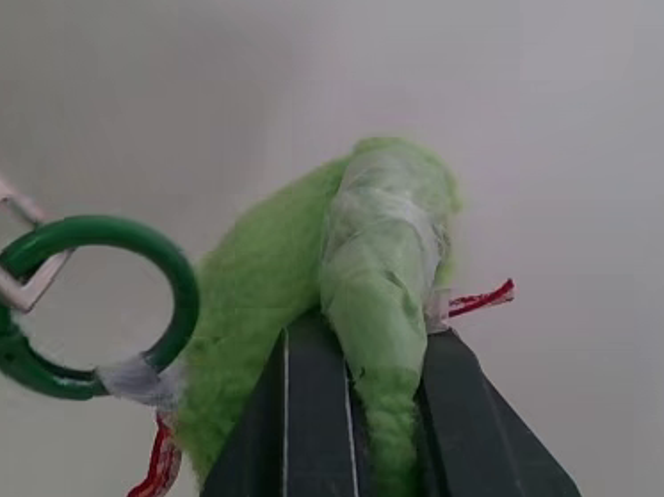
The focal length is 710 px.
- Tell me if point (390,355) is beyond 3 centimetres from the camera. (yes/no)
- yes
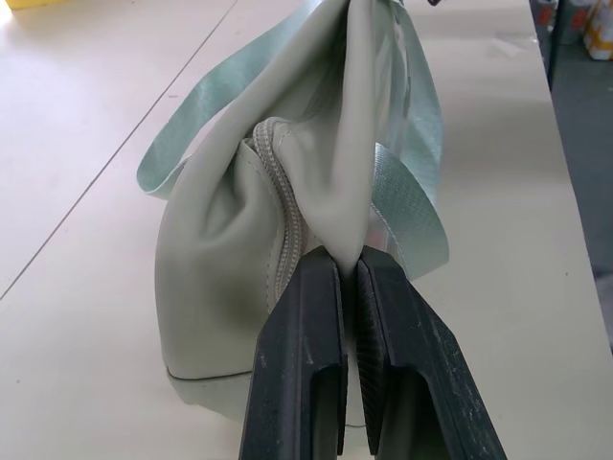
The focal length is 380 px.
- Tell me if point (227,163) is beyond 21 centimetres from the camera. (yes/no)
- no
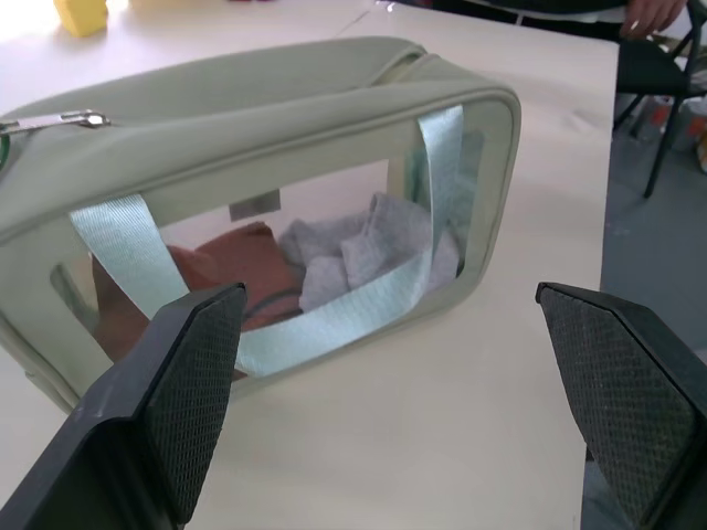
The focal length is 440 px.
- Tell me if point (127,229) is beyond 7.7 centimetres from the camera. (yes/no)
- yes
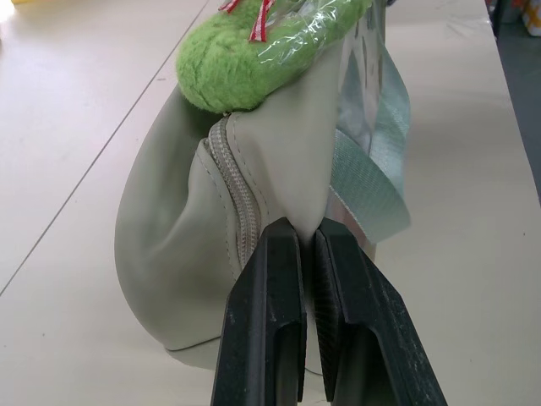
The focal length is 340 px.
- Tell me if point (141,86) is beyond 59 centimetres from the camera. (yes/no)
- no
